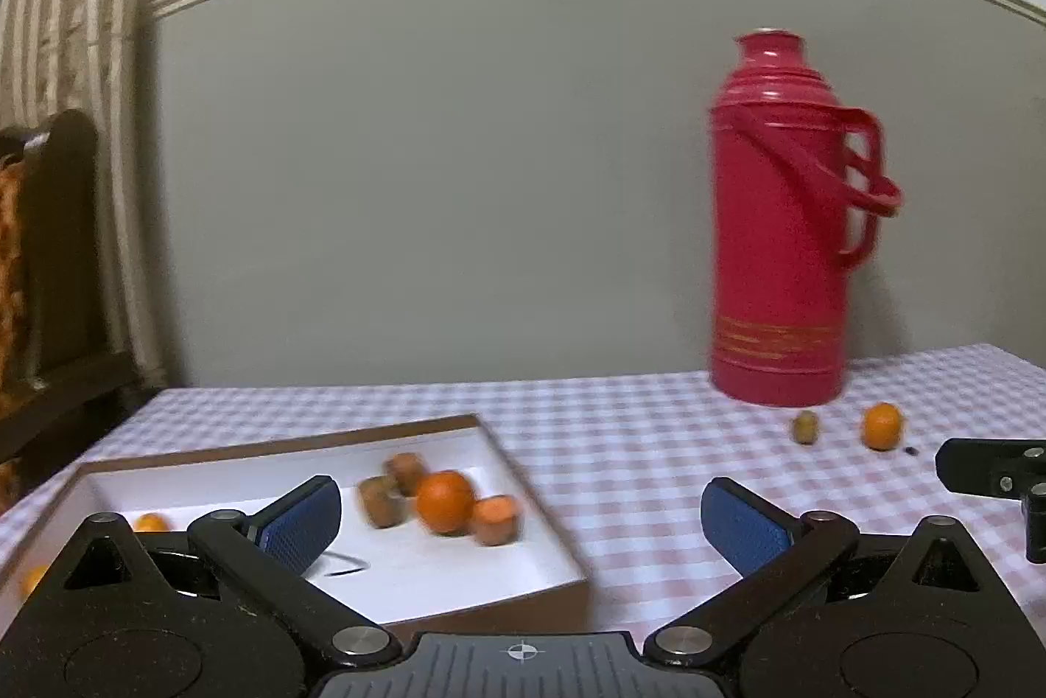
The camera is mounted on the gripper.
(1) Hey, can you tell me if the orange near (444,500) is narrower than 6.7 cm? Return JSON.
Solution: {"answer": true}
(2) Please say which way the tall red thermos must be moved horizontally for it to be centred in this photo. Return JSON.
Solution: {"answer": "left"}
(3) Compared with the orange near (444,500), is the brownish-green fruit near (805,426) further right or left in the photo? Return JSON.
Solution: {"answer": "right"}
(4) To put the orange near (444,500) at the tall red thermos, which way in the frame must it move? Answer with up or down. Return JSON.
Solution: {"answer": "up"}
(5) To put the brownish-green fruit near (805,426) at the tall red thermos, which way in the frame must it move? Answer with up or down. Return JSON.
Solution: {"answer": "up"}
